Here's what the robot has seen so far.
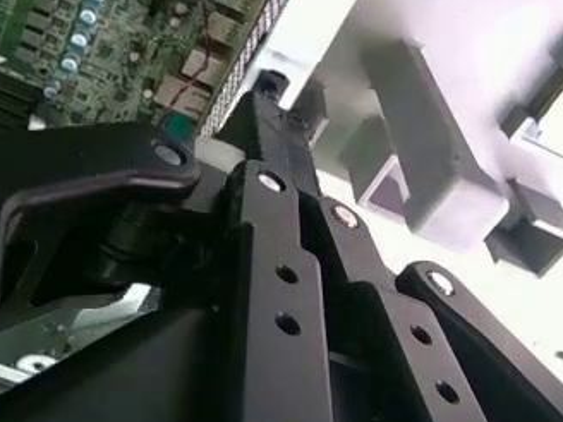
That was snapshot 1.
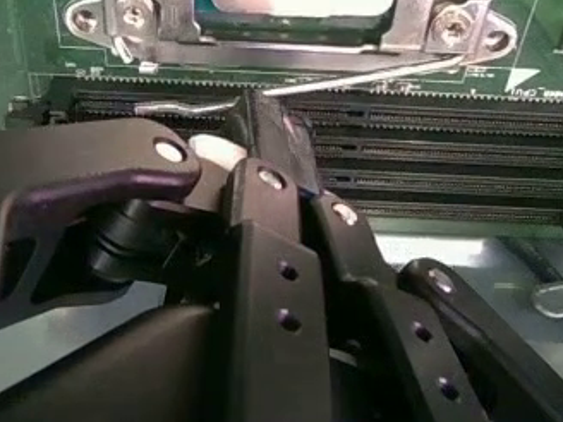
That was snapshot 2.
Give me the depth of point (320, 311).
About 89 mm.
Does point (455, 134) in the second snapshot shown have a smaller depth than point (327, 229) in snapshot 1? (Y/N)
N.
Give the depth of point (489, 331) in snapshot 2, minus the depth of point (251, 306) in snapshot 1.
31 mm.
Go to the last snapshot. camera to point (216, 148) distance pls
About 127 mm.
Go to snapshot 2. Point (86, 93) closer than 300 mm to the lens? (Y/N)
Y.
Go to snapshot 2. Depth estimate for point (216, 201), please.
About 114 mm.
